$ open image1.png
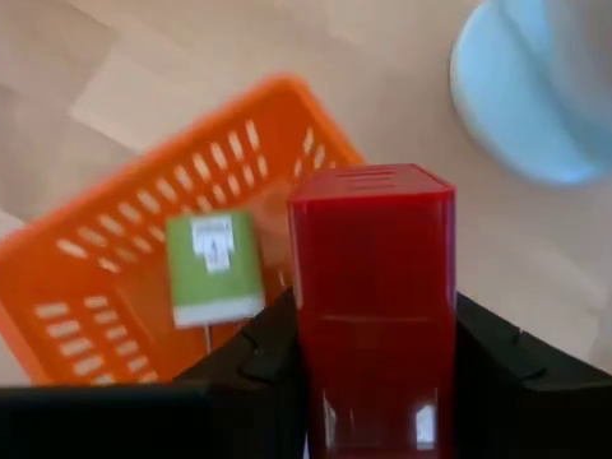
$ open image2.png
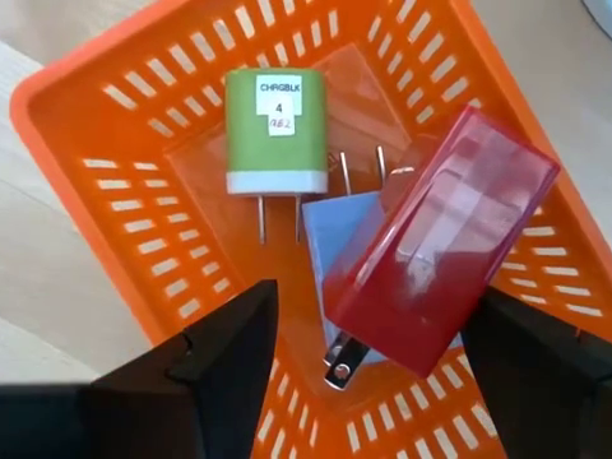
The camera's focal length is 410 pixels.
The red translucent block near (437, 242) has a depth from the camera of 8.5cm.
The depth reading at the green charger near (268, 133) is 12.5cm.
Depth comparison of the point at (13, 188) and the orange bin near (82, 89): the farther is the point at (13, 188).
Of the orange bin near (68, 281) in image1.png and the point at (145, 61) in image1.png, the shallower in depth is the orange bin near (68, 281) in image1.png.
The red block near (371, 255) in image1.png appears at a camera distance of 6.4cm.
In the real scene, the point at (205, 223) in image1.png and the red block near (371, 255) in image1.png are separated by 9.4cm, point to point.
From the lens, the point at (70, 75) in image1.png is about 19.0cm away.
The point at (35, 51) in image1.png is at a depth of 19.1cm.
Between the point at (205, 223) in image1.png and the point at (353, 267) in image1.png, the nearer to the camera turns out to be the point at (353, 267) in image1.png.
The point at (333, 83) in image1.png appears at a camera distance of 19.7cm.
